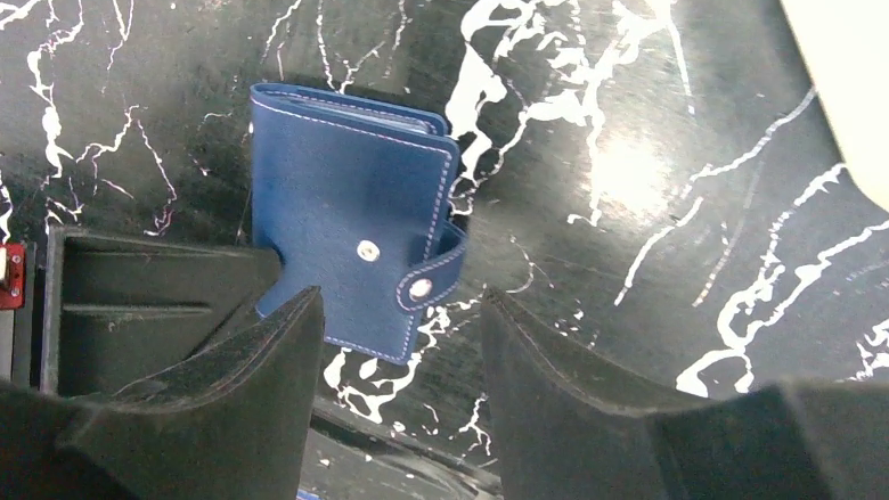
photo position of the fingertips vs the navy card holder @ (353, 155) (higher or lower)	lower
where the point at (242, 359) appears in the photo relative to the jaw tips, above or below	below
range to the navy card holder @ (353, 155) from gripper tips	5.2 centimeters
